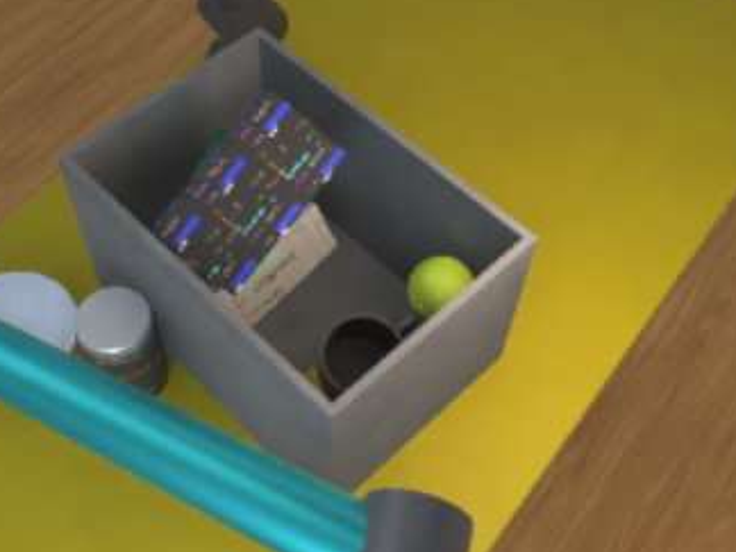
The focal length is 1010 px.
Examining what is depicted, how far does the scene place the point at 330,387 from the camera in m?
0.949

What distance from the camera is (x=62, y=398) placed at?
0.583 meters

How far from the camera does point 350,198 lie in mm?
1125

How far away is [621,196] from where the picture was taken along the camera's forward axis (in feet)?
4.060

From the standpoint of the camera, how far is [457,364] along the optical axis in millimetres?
997

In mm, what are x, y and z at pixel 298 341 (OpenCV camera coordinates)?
(-77, 72, 1103)

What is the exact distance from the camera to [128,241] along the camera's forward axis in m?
0.948

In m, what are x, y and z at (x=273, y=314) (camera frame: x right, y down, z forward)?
(-0.106, 0.043, 1.121)

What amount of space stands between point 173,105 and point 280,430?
349 millimetres

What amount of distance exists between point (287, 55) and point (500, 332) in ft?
1.181

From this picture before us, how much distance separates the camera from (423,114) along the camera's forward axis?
4.263 feet

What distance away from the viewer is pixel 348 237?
1184 millimetres

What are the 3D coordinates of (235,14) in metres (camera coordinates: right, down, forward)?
(-0.159, -0.312, 1.197)

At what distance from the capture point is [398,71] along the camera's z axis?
134.0 centimetres
